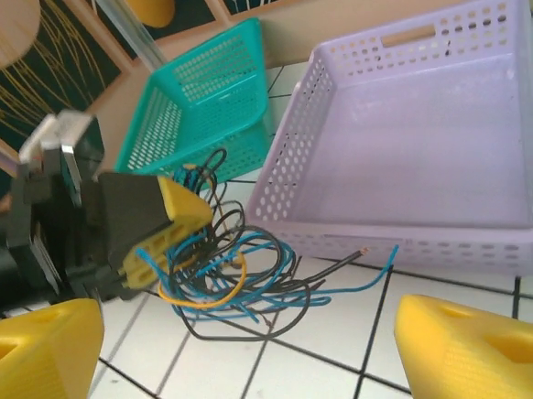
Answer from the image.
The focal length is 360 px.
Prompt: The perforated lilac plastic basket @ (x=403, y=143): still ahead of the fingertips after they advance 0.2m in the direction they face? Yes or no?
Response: yes

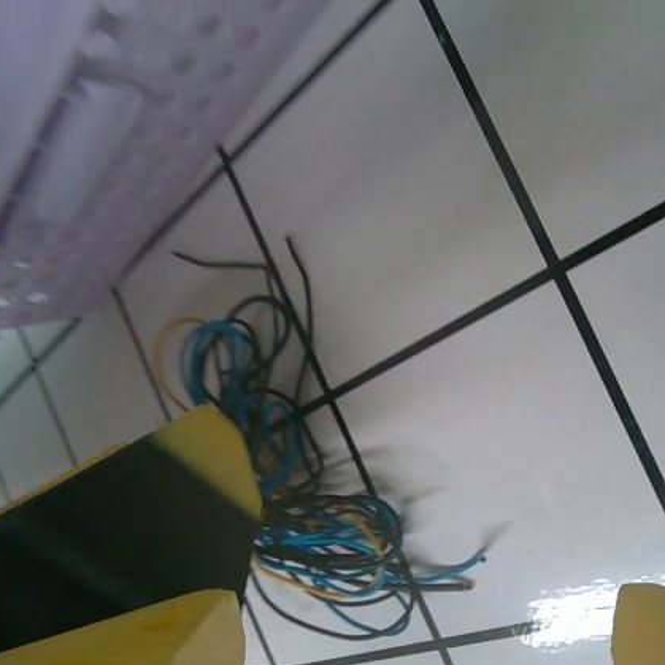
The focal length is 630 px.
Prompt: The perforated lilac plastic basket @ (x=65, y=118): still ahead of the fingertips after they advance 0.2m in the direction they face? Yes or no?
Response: no

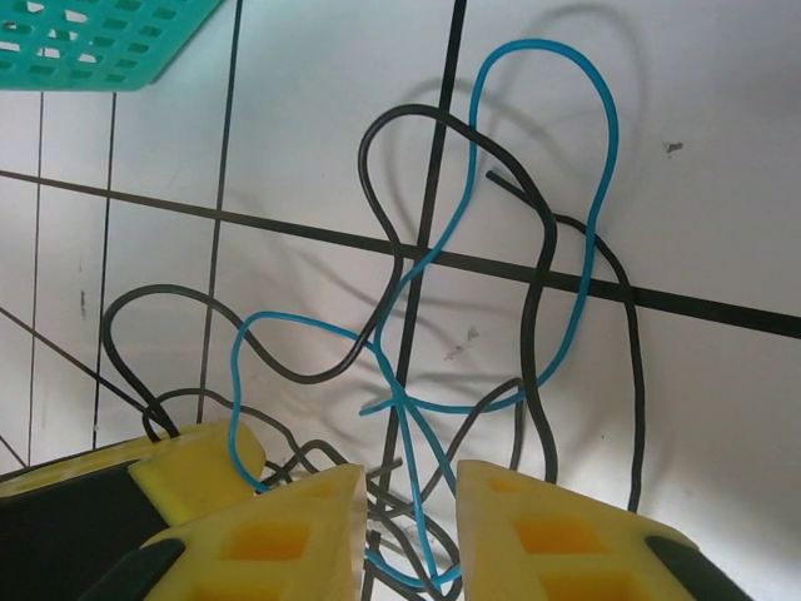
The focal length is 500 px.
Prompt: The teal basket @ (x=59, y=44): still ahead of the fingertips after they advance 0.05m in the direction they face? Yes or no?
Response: yes

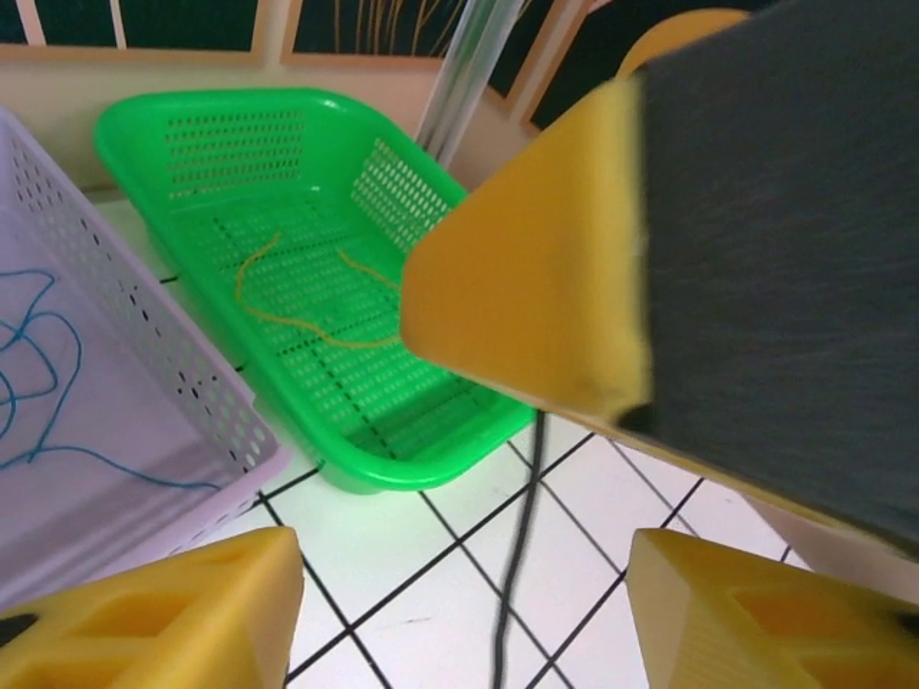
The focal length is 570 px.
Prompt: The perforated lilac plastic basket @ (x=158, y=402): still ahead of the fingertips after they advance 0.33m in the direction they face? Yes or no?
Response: no

